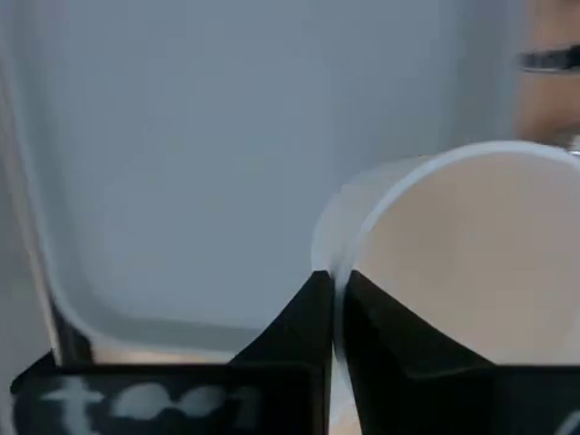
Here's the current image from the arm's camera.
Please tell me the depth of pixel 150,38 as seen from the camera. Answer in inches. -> 11.2 inches.
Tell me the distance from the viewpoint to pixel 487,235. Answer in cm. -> 13.9 centimetres.
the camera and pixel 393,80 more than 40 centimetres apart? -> No.
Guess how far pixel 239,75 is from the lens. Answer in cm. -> 27.9 centimetres.
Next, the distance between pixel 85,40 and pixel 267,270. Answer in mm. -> 221 millimetres.
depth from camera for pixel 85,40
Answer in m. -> 0.296 metres.
